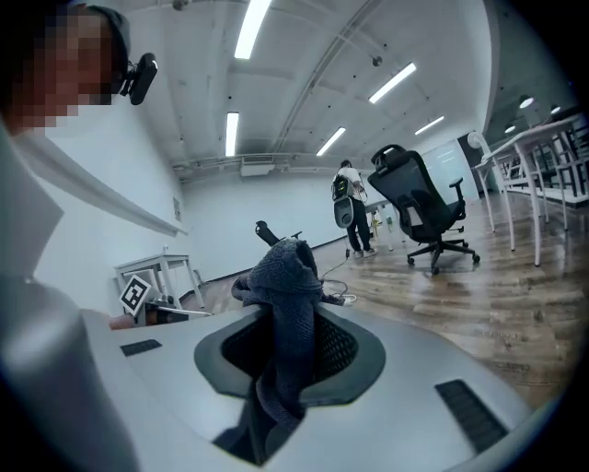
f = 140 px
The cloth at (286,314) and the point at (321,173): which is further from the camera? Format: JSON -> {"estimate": "point at (321,173)"}
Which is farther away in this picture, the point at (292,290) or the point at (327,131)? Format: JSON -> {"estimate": "point at (327,131)"}
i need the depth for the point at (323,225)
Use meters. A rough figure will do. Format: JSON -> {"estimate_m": 4.8}
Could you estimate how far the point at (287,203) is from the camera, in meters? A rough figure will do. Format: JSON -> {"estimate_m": 4.4}
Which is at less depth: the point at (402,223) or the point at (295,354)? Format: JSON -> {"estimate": "point at (295,354)"}
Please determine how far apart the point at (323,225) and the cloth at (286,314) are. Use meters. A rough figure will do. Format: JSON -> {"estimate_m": 4.8}
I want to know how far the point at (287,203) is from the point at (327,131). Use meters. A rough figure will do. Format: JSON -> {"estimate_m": 2.6}
